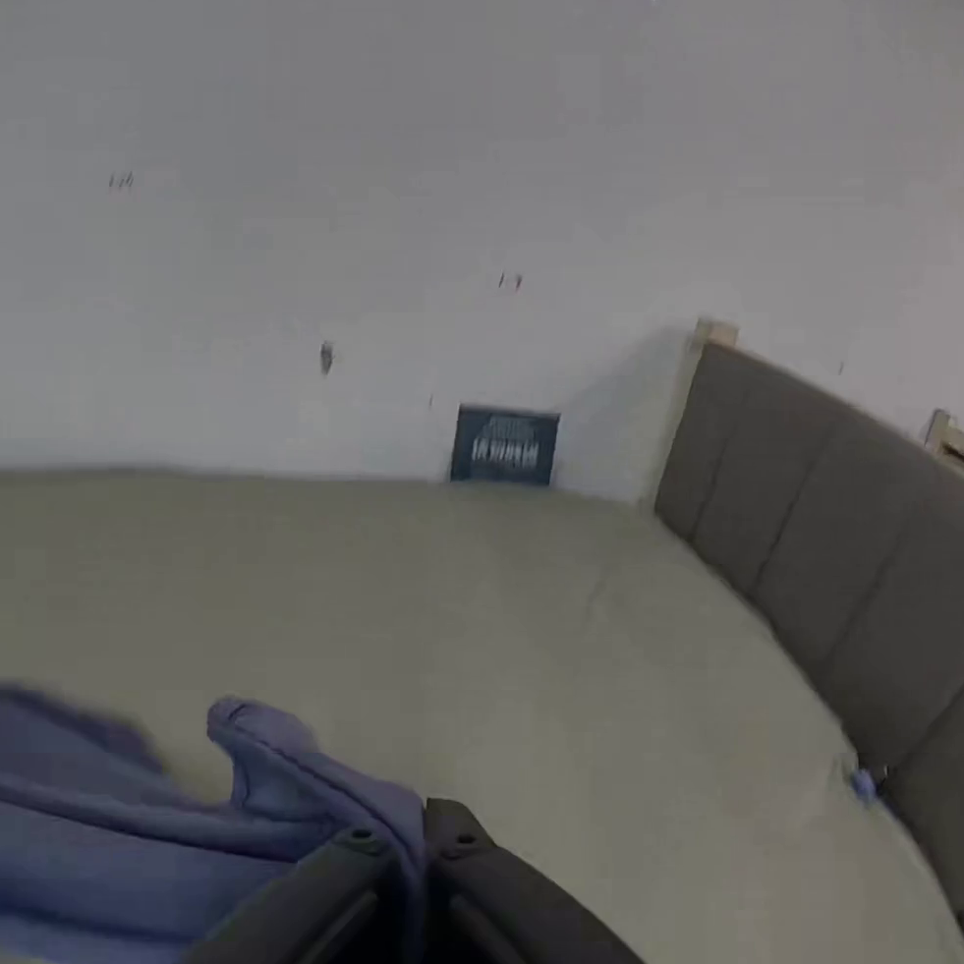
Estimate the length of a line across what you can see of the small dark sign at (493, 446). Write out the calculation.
Real span ≈ 17.3 cm
Opposite edges: (454, 443), (553, 451)
Span in the image = √((553 − 454)² + (451 − 443)²) = 99 px
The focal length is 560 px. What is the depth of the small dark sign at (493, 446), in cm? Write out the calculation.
Depth = focal length × real span ÷ span in the image = 560 × 17.3 ÷ 99 = 97.9 cm
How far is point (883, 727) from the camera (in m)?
0.399
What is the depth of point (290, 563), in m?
0.642
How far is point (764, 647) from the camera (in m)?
0.552
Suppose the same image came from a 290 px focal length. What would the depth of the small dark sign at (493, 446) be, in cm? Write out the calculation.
Depth = focal length × real span ÷ span in the image = 290 × 17.3 ÷ 99 = 50.7 cm
